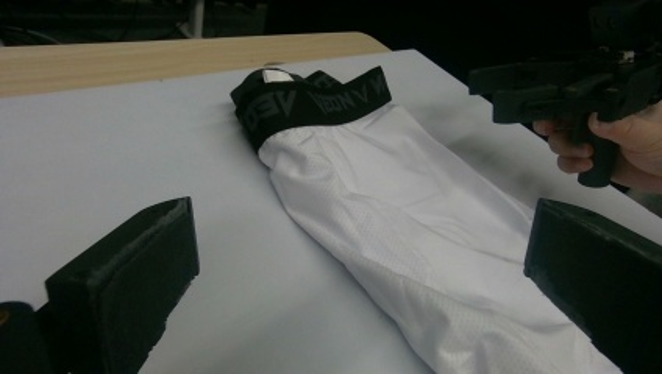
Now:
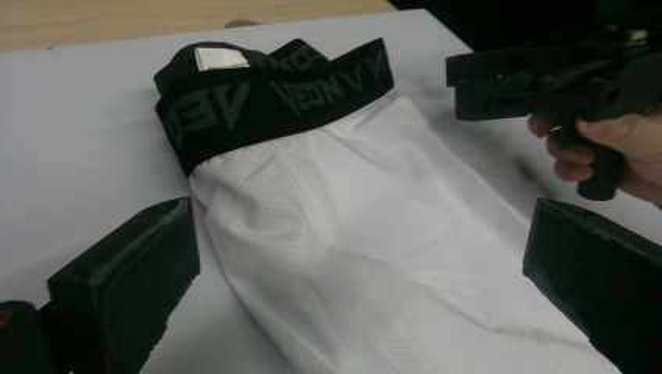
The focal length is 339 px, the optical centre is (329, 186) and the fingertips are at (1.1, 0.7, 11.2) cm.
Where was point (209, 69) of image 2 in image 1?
[271, 82]
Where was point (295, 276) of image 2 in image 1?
[332, 201]
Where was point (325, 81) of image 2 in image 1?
[341, 96]
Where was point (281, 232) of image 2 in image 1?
[321, 176]
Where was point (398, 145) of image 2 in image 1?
[397, 138]
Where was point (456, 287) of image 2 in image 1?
[443, 225]
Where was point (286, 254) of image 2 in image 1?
[325, 188]
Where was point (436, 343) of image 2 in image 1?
[429, 250]
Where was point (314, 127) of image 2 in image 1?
[336, 123]
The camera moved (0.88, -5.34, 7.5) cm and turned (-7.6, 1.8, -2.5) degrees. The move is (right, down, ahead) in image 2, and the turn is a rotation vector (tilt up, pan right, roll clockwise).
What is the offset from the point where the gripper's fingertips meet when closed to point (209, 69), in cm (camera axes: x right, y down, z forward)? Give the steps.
Match in image 1: (271, 82)
Lens distortion: small
Without the rotation = (271, 82) rotated by (7.6, -1.8, 2.5) degrees = (262, 27)
Shift in x = 262 − 209 = 53 px
Pixels from centre = 262 − 329 = -67 px
Depth = (focal length × move right − pixels from centre × move ahead) / shift = (339 × 0.88 − (-67) × 7.5) / 53 = (298.32 − (-502.5)) / 53 = 800.82 / 53 = 15.1 cm
Right of the camera = (x − centre x) × depth / focal length = (209 − 329) × 15.1 / 339 = -5.3 cm
Down from the camera = (y − centre y) × depth / focal length = (69 − 186) × 15.1 / 339 = -5.2 cm
Offset = (right, down, depth) − fingertips = (-5.3, -5.2, 15.1) − (1.1, 0.7, 11.2) = (-6.4, -5.9, 3.9) cm
Between the fingers? no
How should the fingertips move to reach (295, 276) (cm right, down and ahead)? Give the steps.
Match in image 1: (332, 201)
Lens distortion: small
Without the rotation = (332, 201) rotated by (7.6, -1.8, 2.5) degrees = (322, 156)
Shift in y = 156 − 276 = -120 px
Pixels from centre = 156 − 186 = -30 px
Depth = (focal length × move down − pixels from centre × move ahead) / shift = (339 × (-5.34) − (-30) × 7.5) / (-120) = (-1810.26 − (-225)) / (-120) = -1585.26 / (-120) = 13.2 cm
Right of the camera = (x − centre x) × depth / focal length = (295 − 329) × 13.2 / 339 = -1.3 cm
Down from the camera = (y − centre y) × depth / focal length = (276 − 186) × 13.2 / 339 = 3.5 cm
Offset = (right, down, depth) − fingertips = (-1.3, 3.5, 13.2) − (1.1, 0.7, 11.2) = (-2.4, 2.8, 2.0) cm
Between the fingers? no
